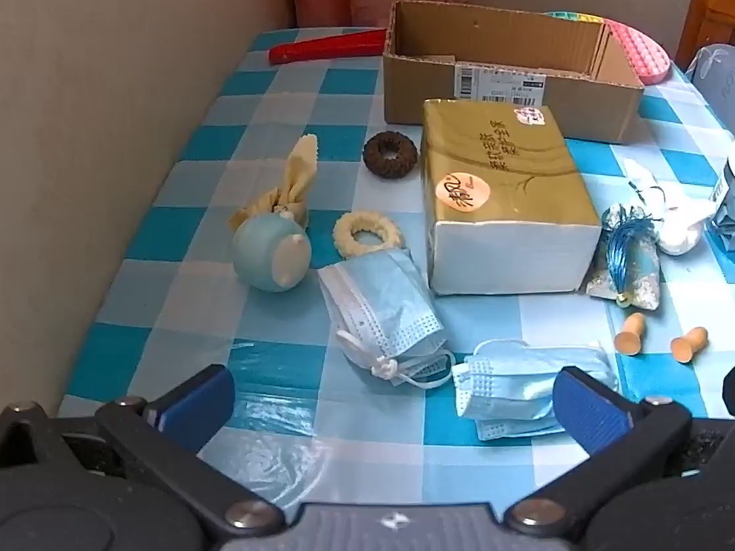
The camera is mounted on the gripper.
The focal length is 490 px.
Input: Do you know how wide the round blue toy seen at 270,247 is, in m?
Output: 0.046 m, roughly.
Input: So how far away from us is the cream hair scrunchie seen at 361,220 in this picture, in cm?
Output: Around 32.6 cm.
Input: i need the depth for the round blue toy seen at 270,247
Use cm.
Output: About 26.7 cm from the camera.
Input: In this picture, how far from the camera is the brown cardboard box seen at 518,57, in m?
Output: 0.485 m.
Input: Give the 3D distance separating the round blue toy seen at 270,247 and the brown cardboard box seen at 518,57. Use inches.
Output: Roughly 14.3 in.
